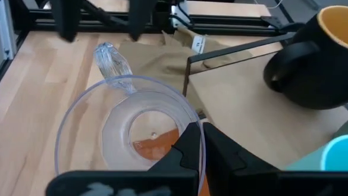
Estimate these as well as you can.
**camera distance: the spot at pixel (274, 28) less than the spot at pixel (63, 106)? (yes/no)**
no

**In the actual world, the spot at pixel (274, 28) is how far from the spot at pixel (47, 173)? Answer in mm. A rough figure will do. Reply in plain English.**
That's roughly 670 mm.

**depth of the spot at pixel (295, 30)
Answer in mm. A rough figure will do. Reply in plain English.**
Close to 572 mm.

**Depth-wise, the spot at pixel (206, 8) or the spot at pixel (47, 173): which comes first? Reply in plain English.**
the spot at pixel (47, 173)

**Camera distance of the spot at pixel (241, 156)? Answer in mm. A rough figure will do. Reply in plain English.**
Its depth is about 65 mm.

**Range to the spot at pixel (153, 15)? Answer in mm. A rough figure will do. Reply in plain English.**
Somewhere near 525 mm.

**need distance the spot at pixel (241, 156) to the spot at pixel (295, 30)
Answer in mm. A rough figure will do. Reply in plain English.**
Roughly 659 mm in a straight line.

